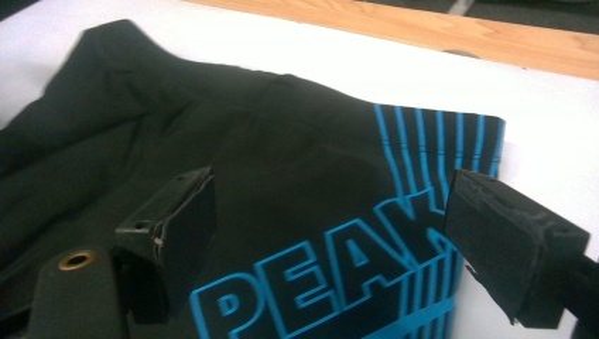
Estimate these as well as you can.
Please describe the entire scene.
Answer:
A black piece of fabric, somewhat rumpled on the left, lies on a white surface and bears the word "PEAK" in blue outline along with several blue stripes. The dark fingers of a gripper extend into the lower part of the view from either side. A strip with a wood-like appearance runs along the far edge of the surface.
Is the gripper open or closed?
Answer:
The gripper is open.
At what distance from the camera does point column 300, row 112 appear? Roughly is fine.
Answer:
About 21 centimeters.
Between point column 410, row 249 and point column 392, row 154, what's the distance? Roughly is fine.
Answer:
About 6 centimeters.
In three-dimensional space, how far apart are the lettering @ column 332, row 260 and point column 300, row 112? Roughly is fine.
Answer:
About 11 centimeters.
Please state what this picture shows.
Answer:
The picture shows a black piece of fabric with blue outlined lettering and blue stripes lying on a white surface, with dark gripper fingers in the foreground.
